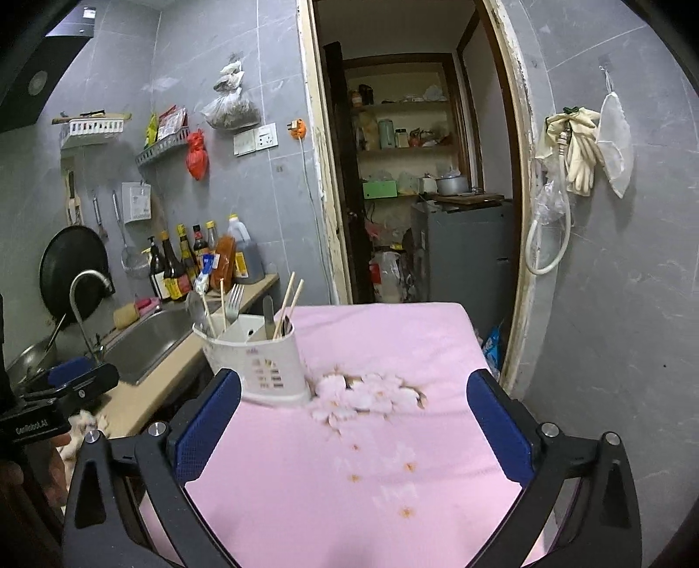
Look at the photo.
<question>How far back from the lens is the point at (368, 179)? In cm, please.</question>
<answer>It's roughly 197.2 centimeters from the lens.</answer>
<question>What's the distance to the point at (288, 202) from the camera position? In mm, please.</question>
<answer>869 millimeters from the camera.</answer>
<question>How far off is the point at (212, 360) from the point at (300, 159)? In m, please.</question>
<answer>Around 0.698 meters, point to point.</answer>
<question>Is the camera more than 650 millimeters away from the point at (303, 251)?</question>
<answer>yes</answer>
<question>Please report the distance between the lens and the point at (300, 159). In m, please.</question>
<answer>The camera is 0.801 meters from the point at (300, 159).</answer>
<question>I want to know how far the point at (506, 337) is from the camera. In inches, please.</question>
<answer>The point at (506, 337) sits about 42.3 inches away.</answer>
